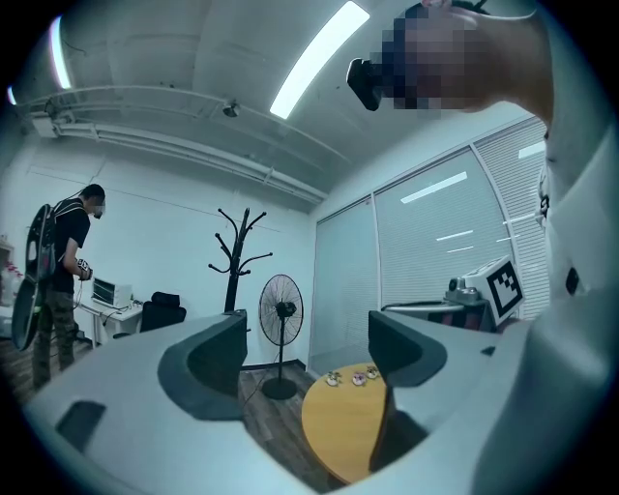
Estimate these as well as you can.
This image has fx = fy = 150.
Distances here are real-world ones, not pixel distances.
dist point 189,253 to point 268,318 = 1.30 meters
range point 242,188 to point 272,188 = 0.54 meters
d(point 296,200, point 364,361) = 2.62 meters
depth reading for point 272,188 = 2.47 meters
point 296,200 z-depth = 2.67 meters
